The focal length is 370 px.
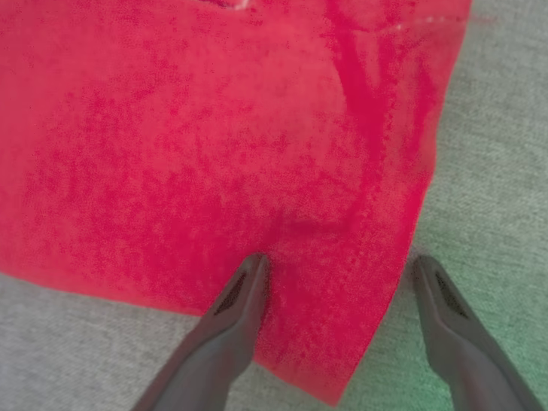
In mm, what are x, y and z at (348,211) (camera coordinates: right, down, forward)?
(20, 2, 98)

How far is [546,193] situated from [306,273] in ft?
0.23

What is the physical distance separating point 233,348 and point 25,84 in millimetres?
97

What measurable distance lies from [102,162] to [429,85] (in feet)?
0.30

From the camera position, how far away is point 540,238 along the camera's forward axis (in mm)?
90

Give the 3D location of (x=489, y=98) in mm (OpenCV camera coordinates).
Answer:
(60, -30, 97)

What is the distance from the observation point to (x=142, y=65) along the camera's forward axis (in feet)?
0.37

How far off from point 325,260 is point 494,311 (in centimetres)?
4.8

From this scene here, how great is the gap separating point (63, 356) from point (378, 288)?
90 mm

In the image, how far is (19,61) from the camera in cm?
12.0

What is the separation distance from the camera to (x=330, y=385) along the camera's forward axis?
97 mm

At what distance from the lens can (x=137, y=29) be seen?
11.4 centimetres

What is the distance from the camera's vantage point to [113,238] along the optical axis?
111 mm

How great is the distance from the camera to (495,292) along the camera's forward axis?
0.09 metres

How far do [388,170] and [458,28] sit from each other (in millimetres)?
45

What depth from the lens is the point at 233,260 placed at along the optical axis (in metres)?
0.10

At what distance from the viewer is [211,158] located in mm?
107

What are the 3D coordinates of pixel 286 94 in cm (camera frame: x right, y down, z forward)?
(0.4, -3.0, 10.4)
